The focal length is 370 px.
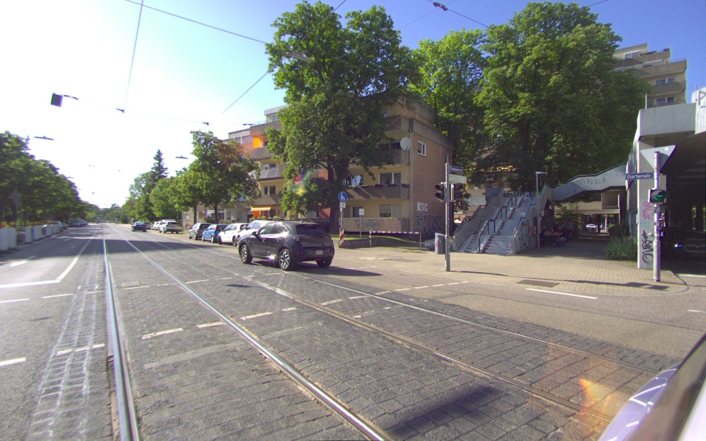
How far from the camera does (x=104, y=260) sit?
12.9 metres

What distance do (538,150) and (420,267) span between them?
98.8 ft

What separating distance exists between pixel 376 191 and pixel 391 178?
19.9 ft

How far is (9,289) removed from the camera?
7614 mm

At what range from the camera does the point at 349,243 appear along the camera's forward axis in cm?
2225

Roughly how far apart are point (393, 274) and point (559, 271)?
575cm

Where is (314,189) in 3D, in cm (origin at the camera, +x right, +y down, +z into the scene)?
(-251, -193, 2699)

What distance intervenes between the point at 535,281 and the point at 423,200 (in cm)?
2263

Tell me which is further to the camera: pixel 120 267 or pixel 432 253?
pixel 432 253

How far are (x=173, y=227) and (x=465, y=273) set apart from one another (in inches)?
1817

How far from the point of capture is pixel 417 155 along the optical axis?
3126cm

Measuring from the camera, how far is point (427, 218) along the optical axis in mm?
33051

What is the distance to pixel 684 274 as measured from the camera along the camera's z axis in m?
11.7

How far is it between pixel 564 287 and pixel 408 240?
60.5 feet

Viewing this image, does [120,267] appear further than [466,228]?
No

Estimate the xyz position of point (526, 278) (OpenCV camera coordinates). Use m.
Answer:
(5.05, 1.70, 10.34)

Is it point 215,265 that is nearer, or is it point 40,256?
point 215,265

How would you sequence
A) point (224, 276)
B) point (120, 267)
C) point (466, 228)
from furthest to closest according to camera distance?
point (466, 228), point (120, 267), point (224, 276)

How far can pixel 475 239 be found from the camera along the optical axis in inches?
830

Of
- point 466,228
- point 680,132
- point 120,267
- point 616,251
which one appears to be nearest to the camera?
point 120,267

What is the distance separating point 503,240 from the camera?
20222 millimetres

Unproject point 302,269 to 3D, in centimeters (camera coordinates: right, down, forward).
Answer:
(-137, 154, 1101)

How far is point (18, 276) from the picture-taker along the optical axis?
9.36m
